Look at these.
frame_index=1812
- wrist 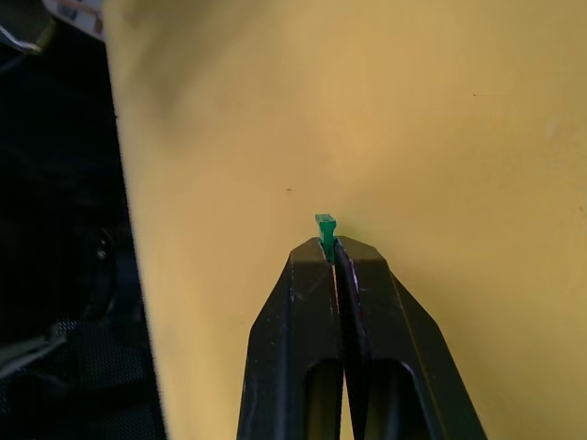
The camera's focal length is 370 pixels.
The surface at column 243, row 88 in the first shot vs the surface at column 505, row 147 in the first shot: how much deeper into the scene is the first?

approx. 6.6 cm

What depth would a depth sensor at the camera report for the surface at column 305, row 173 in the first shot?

approx. 12.8 cm

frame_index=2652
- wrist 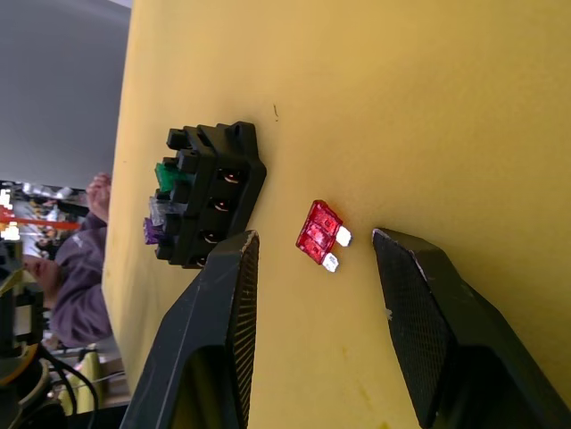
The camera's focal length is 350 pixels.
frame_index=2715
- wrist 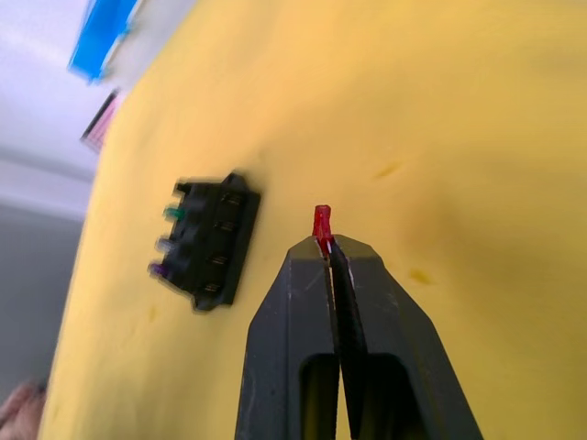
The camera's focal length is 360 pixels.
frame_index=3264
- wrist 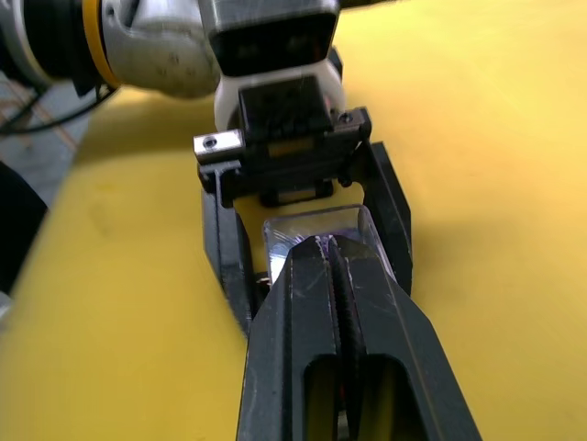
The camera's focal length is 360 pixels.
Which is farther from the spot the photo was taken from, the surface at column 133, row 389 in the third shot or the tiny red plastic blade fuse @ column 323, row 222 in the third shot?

the surface at column 133, row 389 in the third shot

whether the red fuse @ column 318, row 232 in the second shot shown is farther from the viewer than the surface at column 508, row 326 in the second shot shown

yes

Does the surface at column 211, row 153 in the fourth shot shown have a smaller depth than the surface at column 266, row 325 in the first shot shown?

no

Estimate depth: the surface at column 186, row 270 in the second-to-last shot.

approx. 18.2 cm

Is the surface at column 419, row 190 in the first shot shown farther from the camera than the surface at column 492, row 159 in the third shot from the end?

yes

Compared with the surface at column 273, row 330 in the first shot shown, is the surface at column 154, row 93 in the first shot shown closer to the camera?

no

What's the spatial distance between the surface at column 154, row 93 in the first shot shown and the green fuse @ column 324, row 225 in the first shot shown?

approx. 15.7 cm

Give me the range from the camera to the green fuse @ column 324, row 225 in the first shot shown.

approx. 9.9 cm

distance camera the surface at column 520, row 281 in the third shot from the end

approx. 7.2 cm

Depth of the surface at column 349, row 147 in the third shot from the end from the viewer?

approx. 11.2 cm

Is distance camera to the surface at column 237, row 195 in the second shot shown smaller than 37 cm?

yes

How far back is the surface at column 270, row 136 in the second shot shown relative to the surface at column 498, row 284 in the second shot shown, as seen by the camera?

approx. 7.9 cm

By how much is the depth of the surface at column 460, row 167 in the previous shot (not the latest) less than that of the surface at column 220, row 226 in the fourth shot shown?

3.1 cm

